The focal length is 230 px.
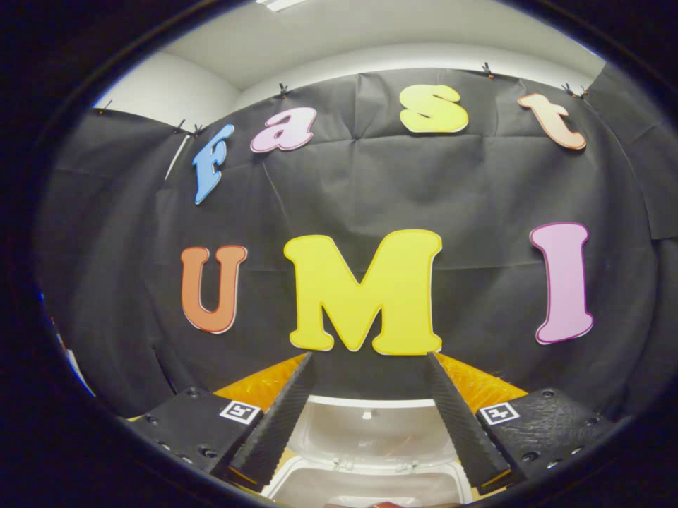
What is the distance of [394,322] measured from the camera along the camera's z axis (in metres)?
0.434

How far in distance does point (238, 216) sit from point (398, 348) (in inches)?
22.61

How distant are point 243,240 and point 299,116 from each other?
0.480 meters

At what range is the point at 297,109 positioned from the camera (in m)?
0.619

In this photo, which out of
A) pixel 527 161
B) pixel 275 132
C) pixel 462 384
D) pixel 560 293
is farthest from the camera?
pixel 275 132

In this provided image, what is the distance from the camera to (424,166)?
46.3 centimetres

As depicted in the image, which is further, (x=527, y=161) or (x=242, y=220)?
(x=242, y=220)

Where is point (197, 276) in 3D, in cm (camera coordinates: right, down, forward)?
(-46.7, 7.5, 62.8)

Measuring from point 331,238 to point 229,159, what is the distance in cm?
54.8

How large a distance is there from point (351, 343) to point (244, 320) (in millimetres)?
300

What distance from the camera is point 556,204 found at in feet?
1.041

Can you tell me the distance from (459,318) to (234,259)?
1.920ft

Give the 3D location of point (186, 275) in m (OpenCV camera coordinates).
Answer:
(-0.531, 0.076, 0.645)

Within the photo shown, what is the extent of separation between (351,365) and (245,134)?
902mm

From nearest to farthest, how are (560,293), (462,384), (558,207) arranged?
(462,384) → (560,293) → (558,207)

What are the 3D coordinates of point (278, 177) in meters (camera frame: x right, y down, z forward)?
(-0.174, -0.239, 0.583)

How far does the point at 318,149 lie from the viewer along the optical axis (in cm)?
56.0

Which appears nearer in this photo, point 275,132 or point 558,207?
point 558,207

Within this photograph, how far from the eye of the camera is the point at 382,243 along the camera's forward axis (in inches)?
18.27

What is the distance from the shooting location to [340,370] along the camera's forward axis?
0.453m

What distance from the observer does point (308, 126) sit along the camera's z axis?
586mm

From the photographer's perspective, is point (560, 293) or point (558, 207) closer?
point (560, 293)

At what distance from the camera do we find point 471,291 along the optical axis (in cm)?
39.0
